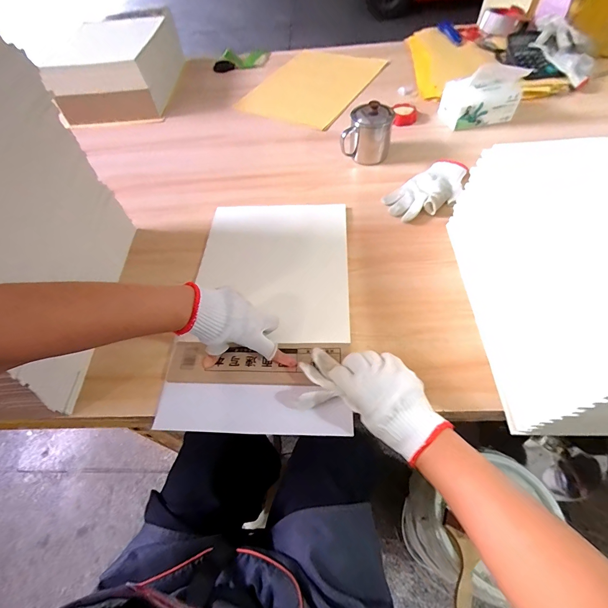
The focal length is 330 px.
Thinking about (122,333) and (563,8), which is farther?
(563,8)

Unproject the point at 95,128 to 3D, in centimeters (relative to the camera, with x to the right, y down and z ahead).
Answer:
(-56.9, -47.9, 90.6)

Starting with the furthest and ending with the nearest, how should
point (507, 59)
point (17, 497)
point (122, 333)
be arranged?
point (17, 497) > point (507, 59) > point (122, 333)

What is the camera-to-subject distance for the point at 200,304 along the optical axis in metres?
0.390

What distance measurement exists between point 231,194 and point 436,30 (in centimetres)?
87.3

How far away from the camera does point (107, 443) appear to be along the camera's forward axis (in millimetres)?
1194

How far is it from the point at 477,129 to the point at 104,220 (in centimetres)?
84.7

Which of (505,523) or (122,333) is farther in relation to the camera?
(122,333)

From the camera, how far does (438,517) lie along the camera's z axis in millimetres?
651

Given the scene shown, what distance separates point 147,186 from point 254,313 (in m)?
0.498

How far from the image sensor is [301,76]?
953 millimetres

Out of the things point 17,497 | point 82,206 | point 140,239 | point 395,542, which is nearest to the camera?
point 82,206

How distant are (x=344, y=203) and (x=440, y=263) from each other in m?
0.228

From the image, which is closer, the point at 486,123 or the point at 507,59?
the point at 486,123

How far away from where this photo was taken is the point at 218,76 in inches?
41.51

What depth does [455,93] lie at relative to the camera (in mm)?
761

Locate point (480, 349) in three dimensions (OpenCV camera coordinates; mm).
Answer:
(256, 66, 480)

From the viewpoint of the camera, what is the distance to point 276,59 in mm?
1089

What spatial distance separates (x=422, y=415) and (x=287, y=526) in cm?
28.0

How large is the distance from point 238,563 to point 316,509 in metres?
0.123

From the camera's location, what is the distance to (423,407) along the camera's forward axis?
36.6 cm

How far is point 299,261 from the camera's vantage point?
1.932 ft

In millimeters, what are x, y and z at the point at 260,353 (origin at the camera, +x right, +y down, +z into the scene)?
(-60, 67, 455)
